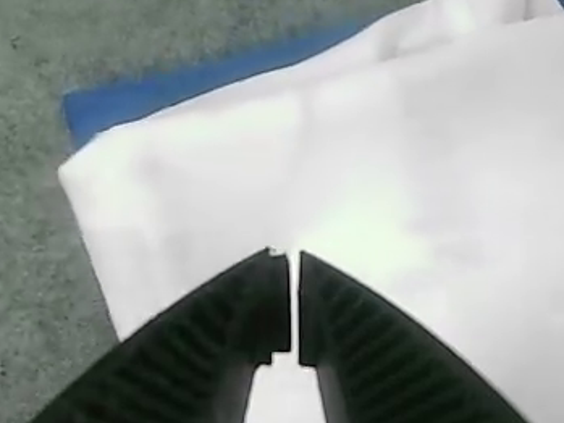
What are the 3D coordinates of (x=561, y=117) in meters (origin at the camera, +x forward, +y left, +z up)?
(0.200, -0.078, 0.026)

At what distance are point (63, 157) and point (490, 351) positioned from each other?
14.7 centimetres

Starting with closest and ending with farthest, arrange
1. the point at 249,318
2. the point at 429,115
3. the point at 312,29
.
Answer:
the point at 249,318
the point at 429,115
the point at 312,29

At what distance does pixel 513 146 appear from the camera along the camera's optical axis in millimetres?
201

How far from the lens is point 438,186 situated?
0.204m

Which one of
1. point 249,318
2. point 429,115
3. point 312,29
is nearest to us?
point 249,318

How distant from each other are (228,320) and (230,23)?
148 mm

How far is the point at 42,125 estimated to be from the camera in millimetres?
243

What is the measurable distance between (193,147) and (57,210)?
65 millimetres

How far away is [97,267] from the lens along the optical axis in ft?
0.706

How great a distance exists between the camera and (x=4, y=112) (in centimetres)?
24.3

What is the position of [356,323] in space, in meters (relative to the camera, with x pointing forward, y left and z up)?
(0.114, -0.012, -0.017)

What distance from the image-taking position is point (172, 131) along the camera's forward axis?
0.205 m

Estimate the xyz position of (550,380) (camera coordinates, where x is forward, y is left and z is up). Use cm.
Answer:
(20.7, -7.6, -4.8)

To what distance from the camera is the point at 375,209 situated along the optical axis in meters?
0.206

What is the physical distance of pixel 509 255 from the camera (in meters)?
0.205

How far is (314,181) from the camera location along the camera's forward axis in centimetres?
20.5

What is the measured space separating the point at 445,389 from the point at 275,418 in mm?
124

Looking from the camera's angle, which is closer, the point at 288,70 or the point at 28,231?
the point at 288,70

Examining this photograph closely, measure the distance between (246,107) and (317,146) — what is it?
0.073 feet

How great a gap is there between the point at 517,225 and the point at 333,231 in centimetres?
5.2

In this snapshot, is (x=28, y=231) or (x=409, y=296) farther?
(x=28, y=231)

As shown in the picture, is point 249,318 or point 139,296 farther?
point 139,296
